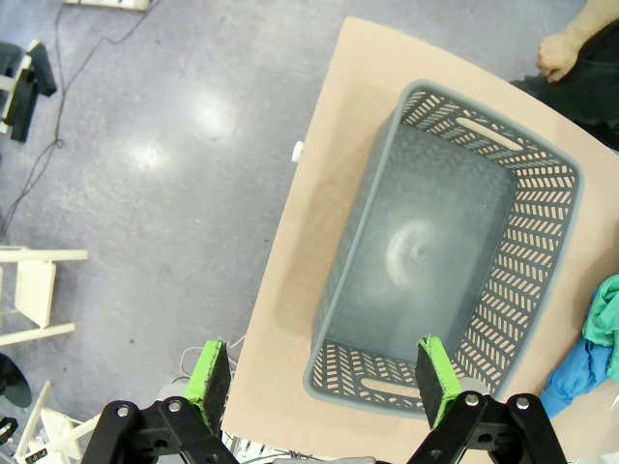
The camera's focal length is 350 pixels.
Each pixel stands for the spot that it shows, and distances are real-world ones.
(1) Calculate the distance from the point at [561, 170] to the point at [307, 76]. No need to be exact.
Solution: ~1.08 m
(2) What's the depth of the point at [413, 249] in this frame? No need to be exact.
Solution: It's 0.41 m away.
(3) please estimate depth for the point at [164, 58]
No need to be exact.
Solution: Maybe 1.20 m.
